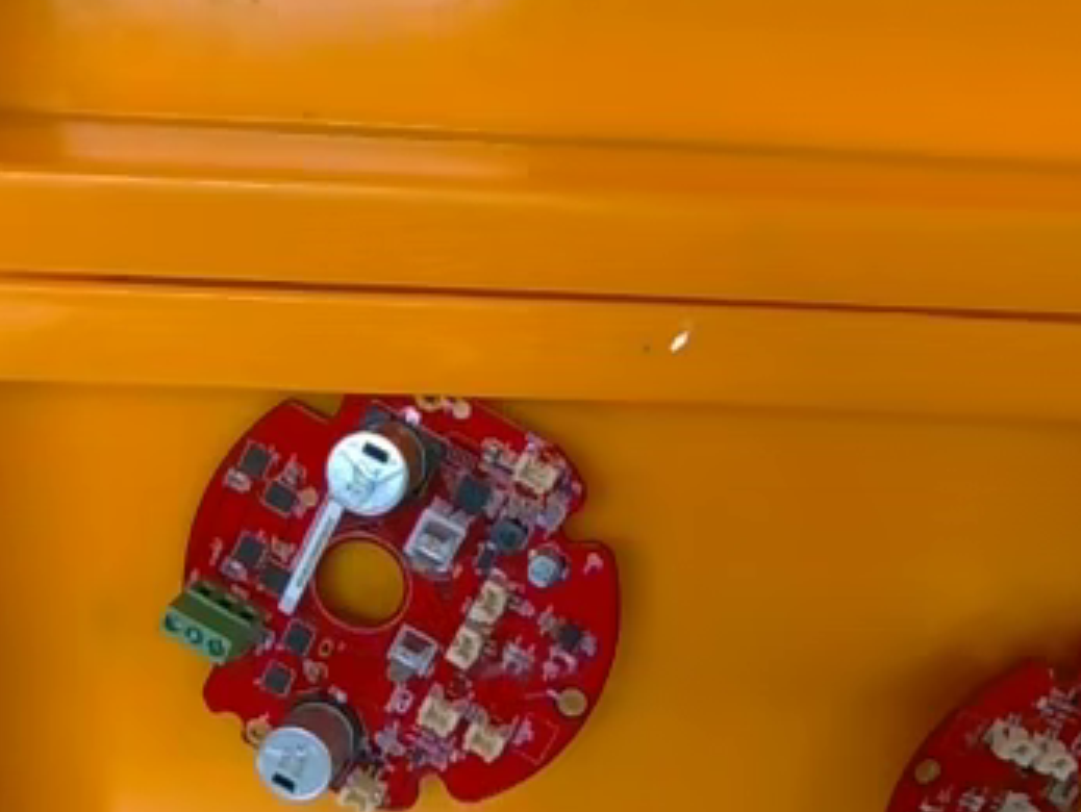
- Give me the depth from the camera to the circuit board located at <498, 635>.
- 0.253 metres.
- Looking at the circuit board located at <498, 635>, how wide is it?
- 0.091 metres.
